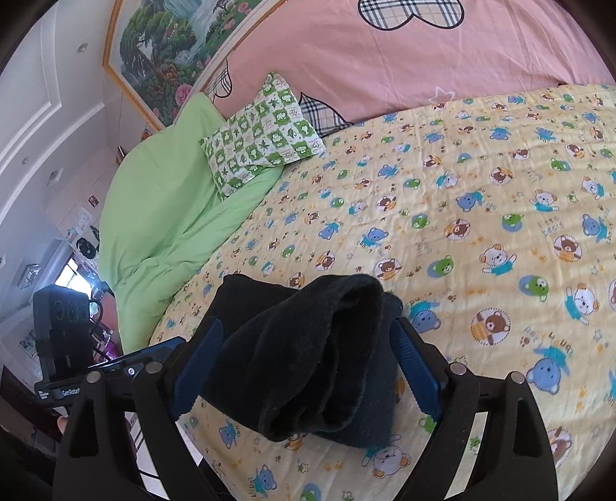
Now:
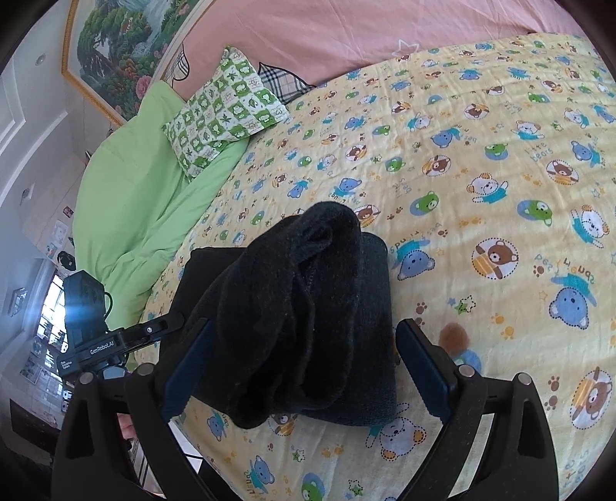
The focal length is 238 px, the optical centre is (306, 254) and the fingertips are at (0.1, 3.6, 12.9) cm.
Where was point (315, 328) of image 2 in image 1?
[337, 371]
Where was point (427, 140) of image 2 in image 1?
[453, 201]
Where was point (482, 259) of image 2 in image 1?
[479, 326]
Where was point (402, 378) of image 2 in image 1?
[398, 414]
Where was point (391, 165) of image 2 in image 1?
[417, 222]
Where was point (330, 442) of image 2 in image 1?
[332, 459]
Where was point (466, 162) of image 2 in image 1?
[484, 230]
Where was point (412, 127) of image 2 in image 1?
[440, 185]
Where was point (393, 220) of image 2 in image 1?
[412, 278]
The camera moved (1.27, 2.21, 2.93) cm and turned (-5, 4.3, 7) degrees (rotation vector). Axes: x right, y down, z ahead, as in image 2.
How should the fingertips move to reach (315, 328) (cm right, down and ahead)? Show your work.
Same point in image 1: (337, 371)
Lens distortion: too large to triangulate
Estimated depth ~ 11.0 cm
Right of the camera = (x - centre x) * depth / focal length = (315 - 306) * 11.0 / 238 = 0.4 cm
Down from the camera = (y - centre y) * depth / focal length = (328 - 254) * 11.0 / 238 = 3.4 cm
Offset = (right, down, depth) - fingertips = (0.4, 3.4, 11.0) - (0.1, 3.6, 12.9) = (0.3, -0.2, -1.9) cm
Between the fingers? yes
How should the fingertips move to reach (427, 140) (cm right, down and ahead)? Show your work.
Same point in image 1: (453, 201)
Lens distortion: too large to triangulate
Estimated depth ~ 21.5 cm
Right of the camera ~ 13.4 cm
Down from the camera ~ -12.6 cm
Offset = (right, down, depth) - fingertips = (13.4, -12.6, 21.5) - (0.1, 3.6, 12.9) = (13.3, -16.2, 8.6) cm
Between the fingers? no
